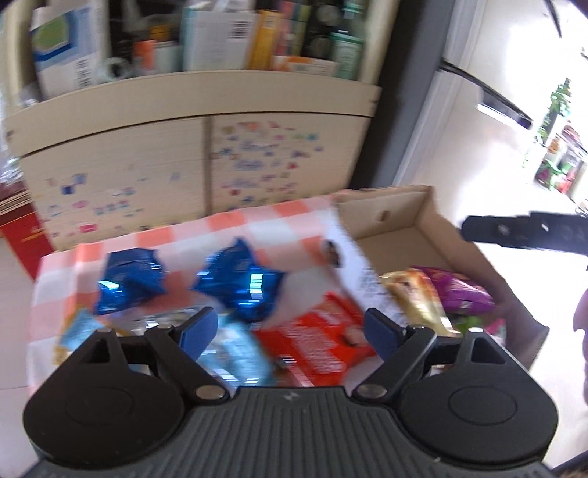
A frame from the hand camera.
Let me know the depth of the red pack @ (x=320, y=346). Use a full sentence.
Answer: In this image, the depth of the red pack @ (x=320, y=346) is roughly 242 mm.
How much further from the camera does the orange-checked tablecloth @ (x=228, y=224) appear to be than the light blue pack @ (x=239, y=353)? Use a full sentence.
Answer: How much farther the orange-checked tablecloth @ (x=228, y=224) is than the light blue pack @ (x=239, y=353) from the camera: 179 mm.
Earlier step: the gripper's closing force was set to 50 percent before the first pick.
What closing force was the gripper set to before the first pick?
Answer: It was set to 50 percent.
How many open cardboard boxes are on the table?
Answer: There is one open cardboard box.
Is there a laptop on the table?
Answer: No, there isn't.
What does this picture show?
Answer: A black gripper is held over a table with a checked cloth, where several shiny packets lie beside an open cardboard box with more packets inside.
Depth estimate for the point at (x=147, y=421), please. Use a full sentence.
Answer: The distance from the camera to the point at (x=147, y=421) is 45 mm.
